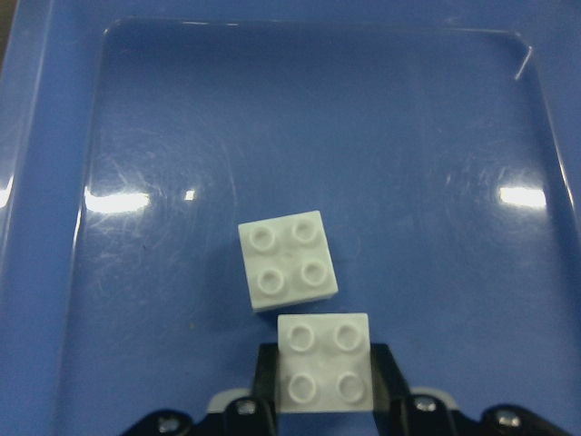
**What is the distance between the camera and the surface at [462, 191]?
1. 190 mm
2. 295 mm
3. 122 mm
4. 79 mm**
1

**What is the depth value of the surface at [102, 109]?
1. 191 mm
2. 126 mm
3. 54 mm
4. 83 mm**
1

**depth of the surface at [229, 135]
1. 191 mm
2. 133 mm**
1

